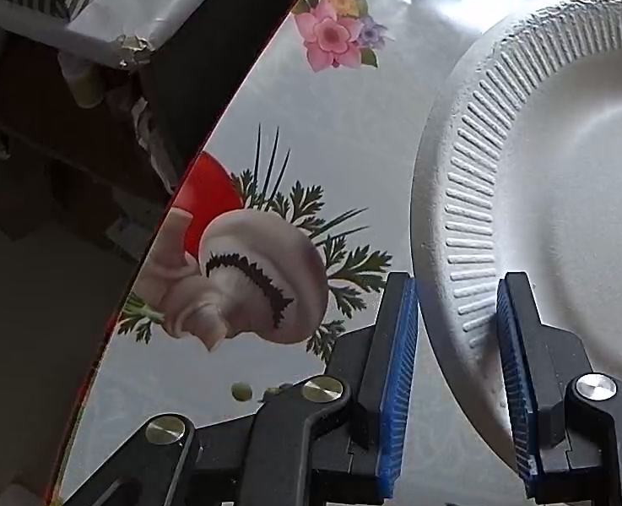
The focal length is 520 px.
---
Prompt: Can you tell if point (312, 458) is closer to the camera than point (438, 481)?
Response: Yes

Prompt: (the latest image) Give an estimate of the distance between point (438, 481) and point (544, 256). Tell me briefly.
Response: From point (438, 481) to point (544, 256) it is 96 mm.

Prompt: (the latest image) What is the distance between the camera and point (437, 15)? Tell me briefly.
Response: From the lens, point (437, 15) is about 259 mm away.

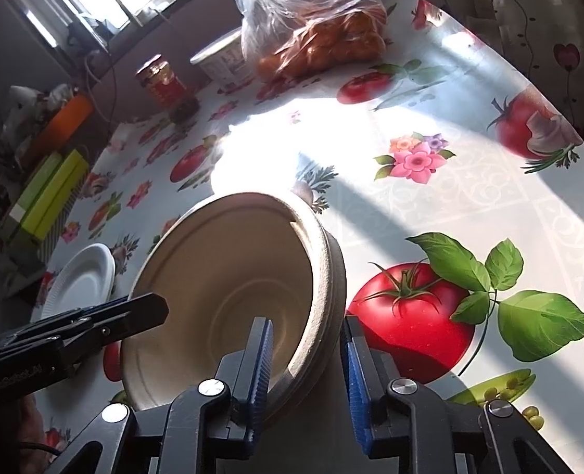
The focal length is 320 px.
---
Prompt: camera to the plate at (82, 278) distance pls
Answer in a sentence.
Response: The distance between the camera and the plate at (82, 278) comes out to 358 mm.

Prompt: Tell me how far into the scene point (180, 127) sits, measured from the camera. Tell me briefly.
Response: The z-distance from the camera to point (180, 127) is 548 mm.

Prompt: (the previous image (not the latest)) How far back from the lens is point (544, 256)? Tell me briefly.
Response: Along the camera's viewing axis, point (544, 256) is 131 mm out.

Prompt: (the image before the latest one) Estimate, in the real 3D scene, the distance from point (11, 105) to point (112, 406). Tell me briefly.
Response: Straight-line distance, point (11, 105) to point (112, 406): 562 mm.

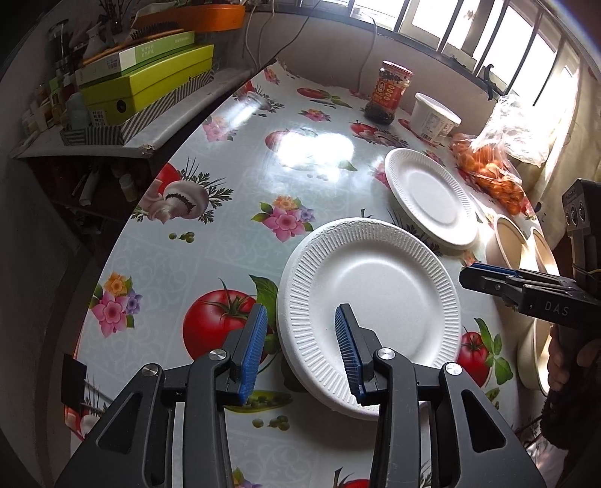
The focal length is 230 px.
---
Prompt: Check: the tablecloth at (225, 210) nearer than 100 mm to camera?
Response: No

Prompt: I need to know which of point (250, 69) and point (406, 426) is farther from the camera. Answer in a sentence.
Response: Comparing point (250, 69) with point (406, 426), the object at greater depth is point (250, 69).

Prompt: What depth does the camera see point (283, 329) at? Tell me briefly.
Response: The distance between the lens and point (283, 329) is 146 mm.

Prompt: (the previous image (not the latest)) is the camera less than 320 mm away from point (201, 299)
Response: Yes

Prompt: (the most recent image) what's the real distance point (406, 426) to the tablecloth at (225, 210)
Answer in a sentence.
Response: The segment joining point (406, 426) and the tablecloth at (225, 210) has a length of 218 mm.

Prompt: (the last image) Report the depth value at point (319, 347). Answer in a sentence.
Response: The distance between the camera and point (319, 347) comes out to 149 mm.

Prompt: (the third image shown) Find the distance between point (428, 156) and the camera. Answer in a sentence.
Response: The estimated depth of point (428, 156) from the camera is 376 mm.

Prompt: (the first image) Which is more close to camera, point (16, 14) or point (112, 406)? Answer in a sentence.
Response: Of the two, point (16, 14) and point (112, 406), the one nearest the camera is point (112, 406).

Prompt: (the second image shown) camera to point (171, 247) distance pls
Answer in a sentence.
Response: Relative to the camera, point (171, 247) sits at a depth of 188 mm.

